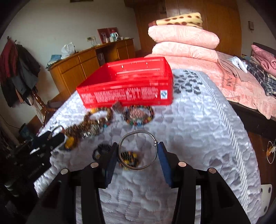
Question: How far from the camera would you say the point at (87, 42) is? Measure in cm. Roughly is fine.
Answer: 168cm

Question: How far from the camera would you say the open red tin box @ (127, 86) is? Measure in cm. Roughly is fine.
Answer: 21cm

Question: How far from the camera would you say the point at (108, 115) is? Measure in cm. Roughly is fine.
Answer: 22cm

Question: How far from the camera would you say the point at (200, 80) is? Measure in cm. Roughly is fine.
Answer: 31cm

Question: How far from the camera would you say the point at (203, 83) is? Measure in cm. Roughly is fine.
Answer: 29cm

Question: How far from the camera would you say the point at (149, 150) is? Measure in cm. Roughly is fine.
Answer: 16cm

